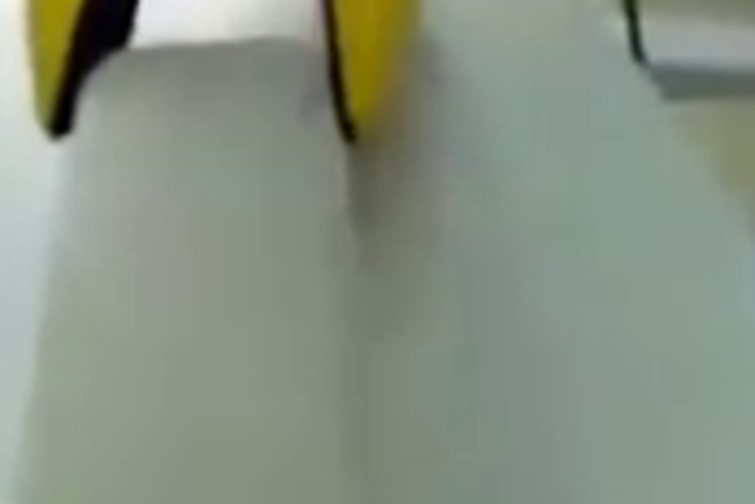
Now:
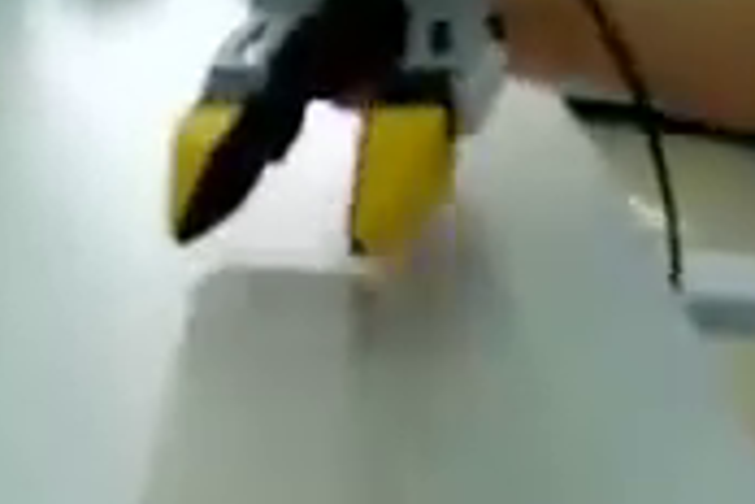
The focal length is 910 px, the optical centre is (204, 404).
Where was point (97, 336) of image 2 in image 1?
out of view
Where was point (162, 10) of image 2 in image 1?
out of view
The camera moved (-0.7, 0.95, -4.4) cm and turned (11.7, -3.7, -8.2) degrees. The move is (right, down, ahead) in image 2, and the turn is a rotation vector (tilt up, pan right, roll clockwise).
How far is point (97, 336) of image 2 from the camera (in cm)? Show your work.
Match in image 1: out of view, so can't triangulate
Depth ≈ 29.1 cm
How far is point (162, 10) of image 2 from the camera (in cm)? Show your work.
Match in image 1: out of view, so can't triangulate
Depth ≈ 55.8 cm
